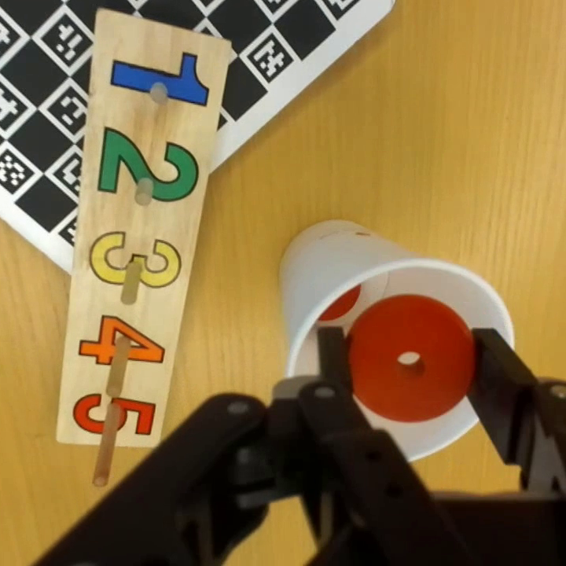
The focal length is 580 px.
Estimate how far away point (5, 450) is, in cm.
31.3
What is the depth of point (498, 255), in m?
0.34
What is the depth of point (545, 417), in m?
0.12
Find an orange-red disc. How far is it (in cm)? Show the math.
Location: (408, 334)
Opposite edges: (409, 294), (414, 422)
Span in pixels = sqrt((414 - 409)^2 + (422 - 294)^2) = 128 px
Physical span ≈ 3.7 cm
Distance from the camera = focal length * physical span / span in pixels = 580 * 3.7 / 128 = 16.8 cm
